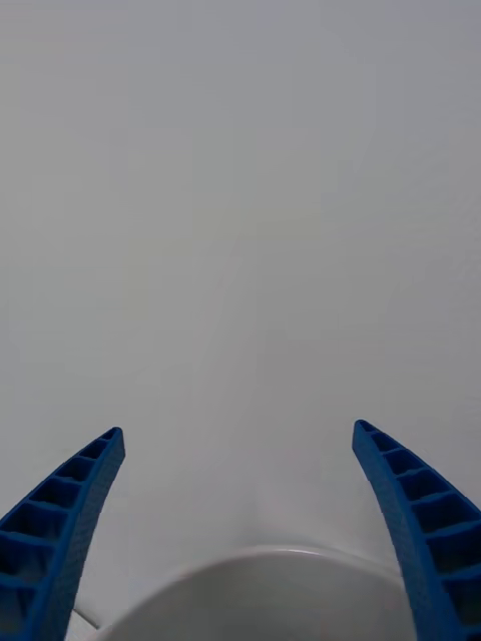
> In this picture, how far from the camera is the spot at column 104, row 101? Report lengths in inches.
8.9in.
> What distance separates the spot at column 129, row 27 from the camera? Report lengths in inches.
8.3in.
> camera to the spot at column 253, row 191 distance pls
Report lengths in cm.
20.1cm.
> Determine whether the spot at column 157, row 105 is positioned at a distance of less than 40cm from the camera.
Yes.
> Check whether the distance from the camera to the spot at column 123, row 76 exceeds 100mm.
Yes.
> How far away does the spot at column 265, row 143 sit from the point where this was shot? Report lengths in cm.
19.3cm.
